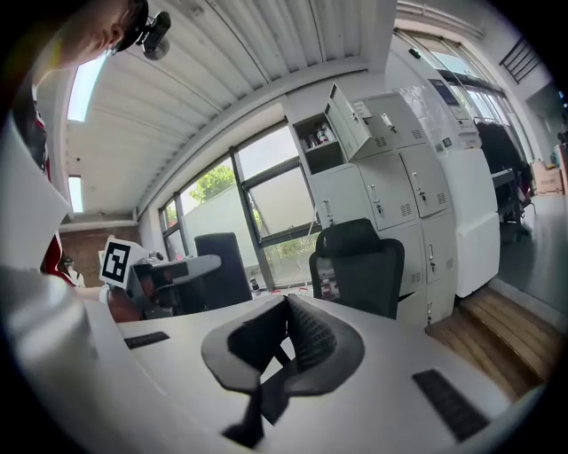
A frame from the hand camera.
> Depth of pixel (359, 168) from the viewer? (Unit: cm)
72.0 cm.
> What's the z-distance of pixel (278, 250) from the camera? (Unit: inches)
69.7 in.
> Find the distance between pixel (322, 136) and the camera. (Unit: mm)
868 mm.
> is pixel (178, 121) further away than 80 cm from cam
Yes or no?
Yes.
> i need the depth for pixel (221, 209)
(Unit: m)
2.008 m.
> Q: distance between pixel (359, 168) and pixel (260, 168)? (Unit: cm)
142.2 cm.
